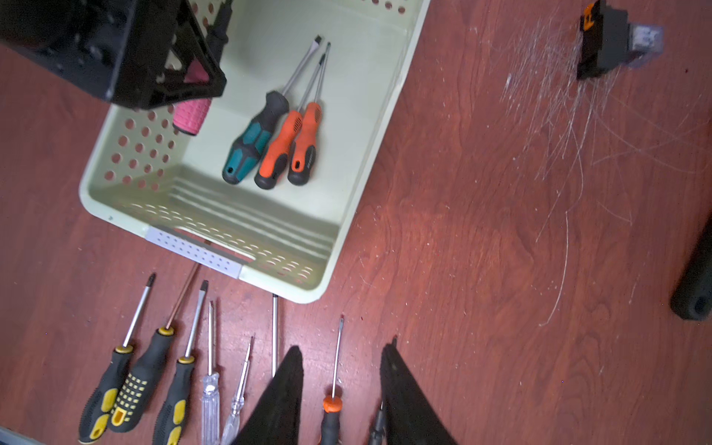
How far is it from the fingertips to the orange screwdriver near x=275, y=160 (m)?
~0.204 m
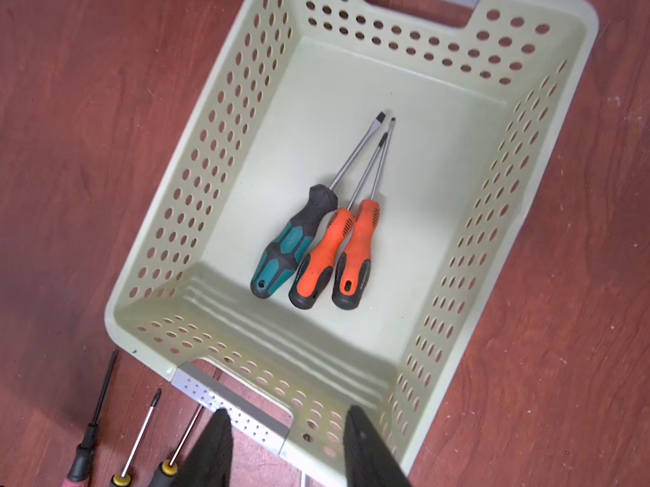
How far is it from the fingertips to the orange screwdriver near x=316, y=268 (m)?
~0.160 m
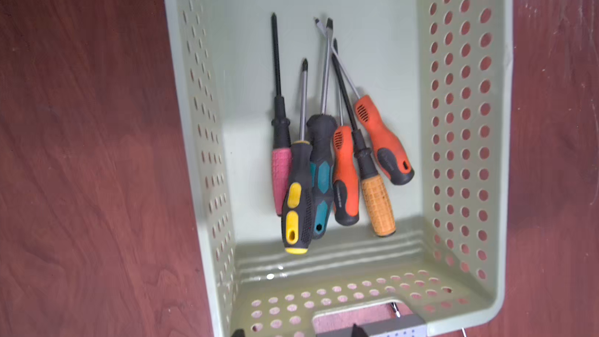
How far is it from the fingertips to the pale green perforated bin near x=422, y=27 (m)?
~0.267 m
